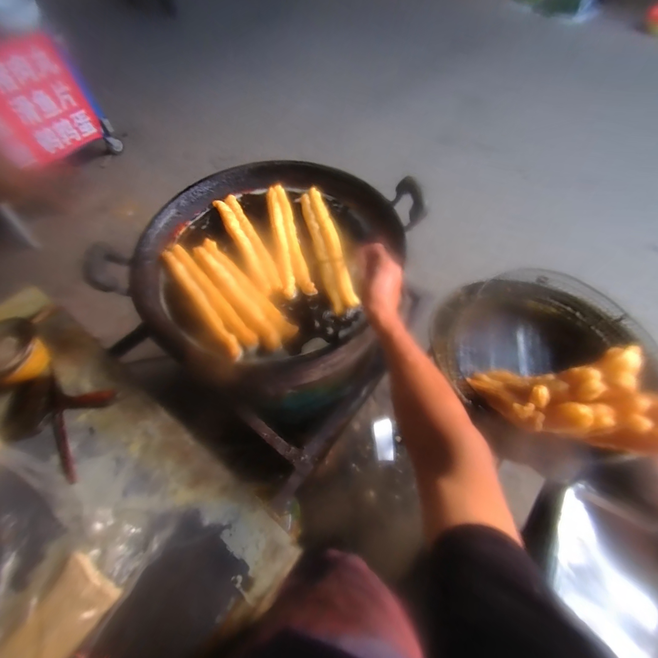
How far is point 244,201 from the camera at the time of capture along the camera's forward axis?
931 mm

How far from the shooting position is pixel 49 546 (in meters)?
0.55

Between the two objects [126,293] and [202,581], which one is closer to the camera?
[202,581]

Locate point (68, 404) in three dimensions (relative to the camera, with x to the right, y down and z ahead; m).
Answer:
(-0.535, 0.155, 0.665)

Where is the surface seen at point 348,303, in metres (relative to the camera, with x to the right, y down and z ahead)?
(0.044, -0.058, 0.721)

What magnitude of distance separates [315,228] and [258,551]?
70.1cm

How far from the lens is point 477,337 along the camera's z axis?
2.939 feet

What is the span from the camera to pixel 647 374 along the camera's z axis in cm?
63.7

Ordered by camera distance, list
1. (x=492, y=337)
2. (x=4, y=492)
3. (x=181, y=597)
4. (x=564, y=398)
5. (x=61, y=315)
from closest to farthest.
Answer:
(x=564, y=398), (x=181, y=597), (x=4, y=492), (x=61, y=315), (x=492, y=337)

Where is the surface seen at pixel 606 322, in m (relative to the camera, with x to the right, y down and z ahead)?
(0.637, -0.014, 0.742)

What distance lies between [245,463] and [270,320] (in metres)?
0.84

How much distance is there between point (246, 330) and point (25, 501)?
0.49m

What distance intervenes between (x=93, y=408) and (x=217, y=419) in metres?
0.62

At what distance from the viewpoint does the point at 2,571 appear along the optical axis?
0.53 metres

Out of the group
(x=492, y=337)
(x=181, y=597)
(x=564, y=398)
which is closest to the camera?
(x=564, y=398)

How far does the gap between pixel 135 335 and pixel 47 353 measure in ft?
1.05

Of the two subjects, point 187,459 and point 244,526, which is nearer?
point 244,526

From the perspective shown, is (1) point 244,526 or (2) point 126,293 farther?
(2) point 126,293

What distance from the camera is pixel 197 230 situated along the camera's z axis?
2.895ft

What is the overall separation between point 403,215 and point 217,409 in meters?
0.98

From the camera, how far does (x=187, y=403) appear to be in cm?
120.7

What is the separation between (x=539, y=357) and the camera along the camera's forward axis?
0.86 metres

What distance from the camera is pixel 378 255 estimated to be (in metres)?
0.54
